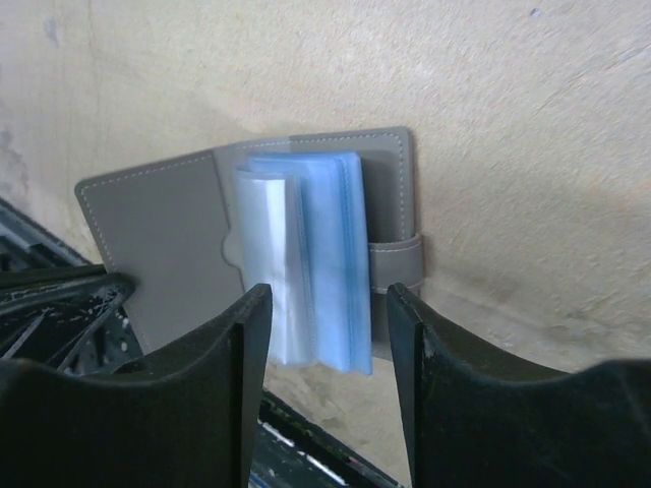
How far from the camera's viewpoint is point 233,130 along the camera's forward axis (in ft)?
0.660

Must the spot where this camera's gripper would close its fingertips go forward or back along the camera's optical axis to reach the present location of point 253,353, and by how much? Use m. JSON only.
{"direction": "back", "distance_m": 0.036}

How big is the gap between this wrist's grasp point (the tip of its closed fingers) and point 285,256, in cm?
2.6

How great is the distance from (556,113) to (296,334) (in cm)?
12.8

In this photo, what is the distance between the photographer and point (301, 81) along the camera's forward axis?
0.558 feet

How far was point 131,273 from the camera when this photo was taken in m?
0.185

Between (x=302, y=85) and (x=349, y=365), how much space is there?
12.2 cm

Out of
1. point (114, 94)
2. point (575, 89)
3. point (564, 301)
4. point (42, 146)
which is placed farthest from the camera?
point (42, 146)

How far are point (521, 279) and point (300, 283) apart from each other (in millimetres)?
86

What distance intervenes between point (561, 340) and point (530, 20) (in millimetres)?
108

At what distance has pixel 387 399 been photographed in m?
0.203

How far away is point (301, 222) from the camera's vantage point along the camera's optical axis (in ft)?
0.527

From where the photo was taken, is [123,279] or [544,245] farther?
[123,279]

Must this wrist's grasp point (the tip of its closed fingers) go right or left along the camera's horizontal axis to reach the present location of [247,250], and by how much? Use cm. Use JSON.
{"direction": "left", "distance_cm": 3.6}

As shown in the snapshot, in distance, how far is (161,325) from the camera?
0.673ft

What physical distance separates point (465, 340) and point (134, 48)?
0.775 ft

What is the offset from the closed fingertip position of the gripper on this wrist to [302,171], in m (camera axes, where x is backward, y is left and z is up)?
(-0.003, 0.010, 0.046)

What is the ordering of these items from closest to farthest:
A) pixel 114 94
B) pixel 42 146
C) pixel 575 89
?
pixel 575 89
pixel 114 94
pixel 42 146

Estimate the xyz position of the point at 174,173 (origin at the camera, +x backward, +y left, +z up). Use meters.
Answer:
(-0.175, 0.069, 0.034)

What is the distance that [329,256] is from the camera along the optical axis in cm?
15.9

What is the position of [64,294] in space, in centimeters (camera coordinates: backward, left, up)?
(-16.5, 11.2, -1.9)

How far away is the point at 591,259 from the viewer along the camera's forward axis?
0.130 meters

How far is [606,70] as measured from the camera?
0.113 metres

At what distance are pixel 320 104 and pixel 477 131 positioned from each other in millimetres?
66

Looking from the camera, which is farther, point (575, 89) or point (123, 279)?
point (123, 279)

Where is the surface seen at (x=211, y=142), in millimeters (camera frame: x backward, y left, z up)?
(-213, 65, 57)

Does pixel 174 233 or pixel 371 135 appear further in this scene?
pixel 174 233
